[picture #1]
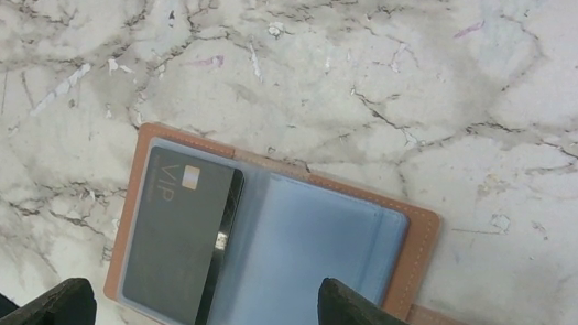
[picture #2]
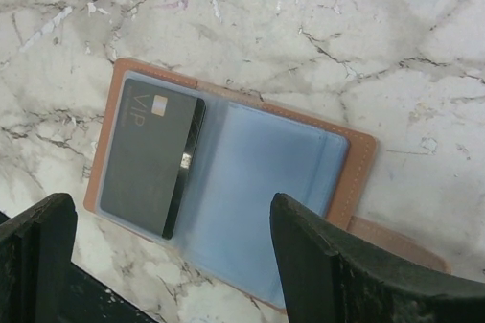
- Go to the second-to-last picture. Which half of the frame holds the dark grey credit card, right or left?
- left
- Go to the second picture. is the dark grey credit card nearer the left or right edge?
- left
